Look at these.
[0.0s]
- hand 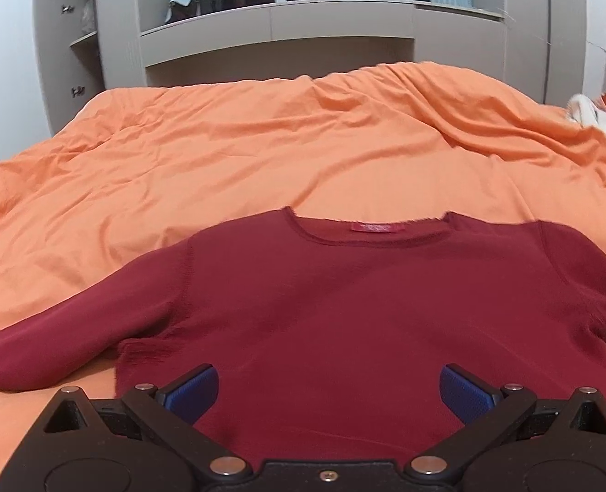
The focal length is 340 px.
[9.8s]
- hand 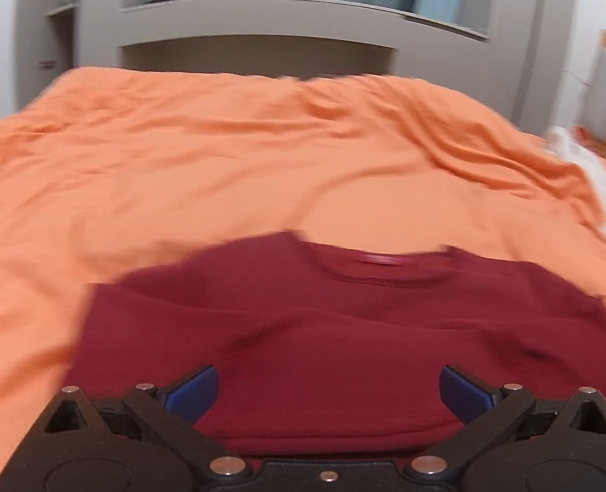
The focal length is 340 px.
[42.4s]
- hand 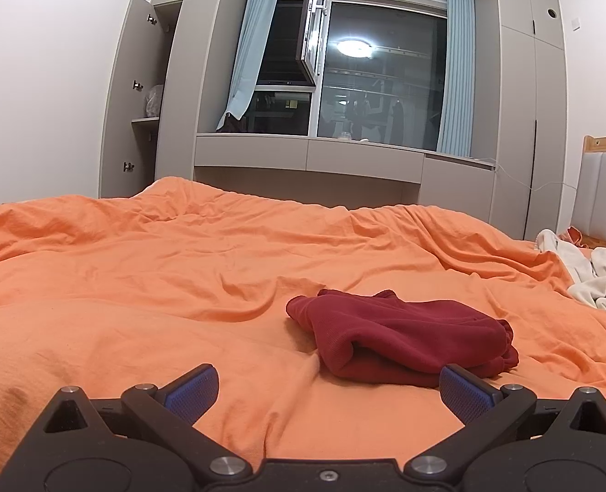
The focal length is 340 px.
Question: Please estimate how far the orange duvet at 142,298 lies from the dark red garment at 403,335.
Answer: 15.7 inches

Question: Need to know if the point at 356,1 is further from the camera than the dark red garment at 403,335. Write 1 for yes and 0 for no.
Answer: 1

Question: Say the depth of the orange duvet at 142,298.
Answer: 19.5 inches

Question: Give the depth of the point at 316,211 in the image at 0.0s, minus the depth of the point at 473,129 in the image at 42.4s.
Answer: -70.6 inches

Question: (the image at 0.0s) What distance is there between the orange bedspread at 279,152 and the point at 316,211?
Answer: 8.8 inches

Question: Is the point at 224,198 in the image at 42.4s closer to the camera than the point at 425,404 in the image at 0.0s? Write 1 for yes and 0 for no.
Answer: 0

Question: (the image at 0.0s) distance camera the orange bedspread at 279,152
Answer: 23.6 inches

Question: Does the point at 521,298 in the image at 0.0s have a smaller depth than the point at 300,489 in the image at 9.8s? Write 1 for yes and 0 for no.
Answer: 0

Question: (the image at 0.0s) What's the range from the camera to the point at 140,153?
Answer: 30.5 inches

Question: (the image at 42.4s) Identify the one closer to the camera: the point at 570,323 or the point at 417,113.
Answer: The point at 570,323

